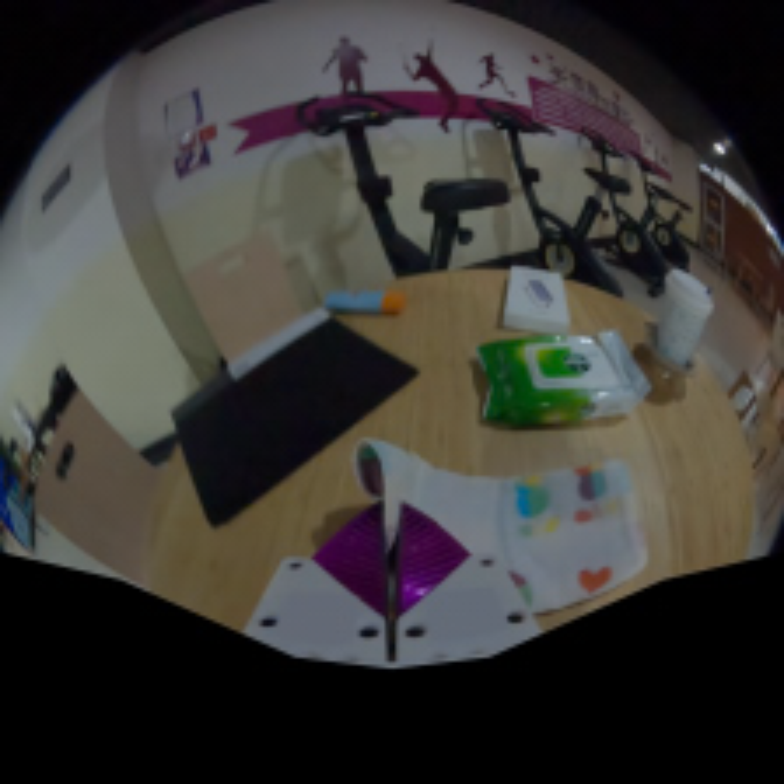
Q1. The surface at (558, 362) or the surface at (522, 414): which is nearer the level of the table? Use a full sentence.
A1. Of the surface at (558, 362) and the surface at (522, 414), the surface at (522, 414) is lower.

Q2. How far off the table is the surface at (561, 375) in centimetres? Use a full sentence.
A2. Relative to the table, the height of the surface at (561, 375) is 4.2cm.

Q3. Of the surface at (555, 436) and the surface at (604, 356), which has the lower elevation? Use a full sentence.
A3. The one that's lower is the surface at (555, 436).

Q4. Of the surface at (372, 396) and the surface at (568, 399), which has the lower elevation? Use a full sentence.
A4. The one that's lower is the surface at (372, 396).

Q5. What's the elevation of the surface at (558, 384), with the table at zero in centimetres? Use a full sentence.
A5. Measured up from the table, the surface at (558, 384) is at 4.1cm.

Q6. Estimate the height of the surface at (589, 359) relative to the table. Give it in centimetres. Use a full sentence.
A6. Measured up from the table, the surface at (589, 359) is at 4.5cm.

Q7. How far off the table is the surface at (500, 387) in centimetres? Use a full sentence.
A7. Relative to the table, the height of the surface at (500, 387) is 2.4cm.

